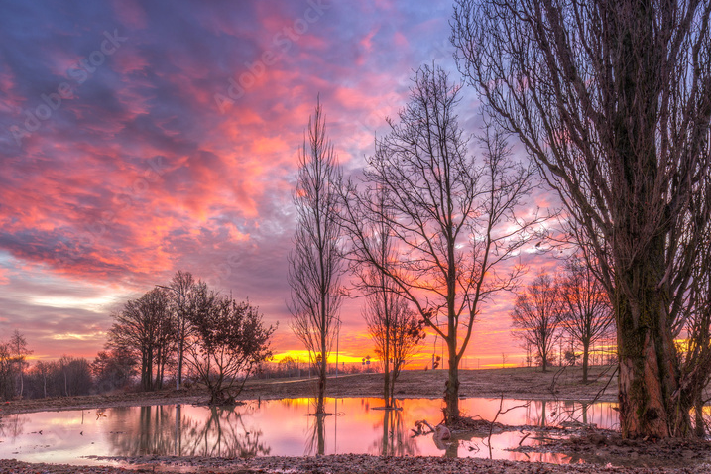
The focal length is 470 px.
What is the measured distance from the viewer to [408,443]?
11.0m

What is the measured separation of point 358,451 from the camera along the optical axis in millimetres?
10031

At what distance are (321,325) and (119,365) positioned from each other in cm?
3435

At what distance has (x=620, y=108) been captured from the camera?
9.61 meters

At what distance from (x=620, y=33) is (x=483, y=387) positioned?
914 inches

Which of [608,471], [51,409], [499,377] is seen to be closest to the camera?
[608,471]

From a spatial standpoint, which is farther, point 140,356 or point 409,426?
point 140,356

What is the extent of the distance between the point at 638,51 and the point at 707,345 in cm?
584

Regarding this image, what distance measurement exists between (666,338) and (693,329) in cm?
90

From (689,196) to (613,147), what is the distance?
1.84 m

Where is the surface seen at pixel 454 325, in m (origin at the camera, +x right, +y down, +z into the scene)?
(2.79, 2.57, 13.55)

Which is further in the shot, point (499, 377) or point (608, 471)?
point (499, 377)

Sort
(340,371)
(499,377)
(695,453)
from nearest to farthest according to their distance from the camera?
1. (695,453)
2. (499,377)
3. (340,371)

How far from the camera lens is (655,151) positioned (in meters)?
9.57

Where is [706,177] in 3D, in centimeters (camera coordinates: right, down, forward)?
(694, -116, 984)

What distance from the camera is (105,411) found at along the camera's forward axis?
21590 mm

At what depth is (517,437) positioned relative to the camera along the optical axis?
37.7 ft

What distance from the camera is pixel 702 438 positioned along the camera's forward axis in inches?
366

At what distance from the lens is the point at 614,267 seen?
31.6 ft

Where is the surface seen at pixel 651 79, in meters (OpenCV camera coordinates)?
(5.71, -3.02, 9.61)

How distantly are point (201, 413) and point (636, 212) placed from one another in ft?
60.0

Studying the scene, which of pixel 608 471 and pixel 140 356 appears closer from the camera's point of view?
pixel 608 471

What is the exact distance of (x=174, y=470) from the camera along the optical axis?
7.73 metres
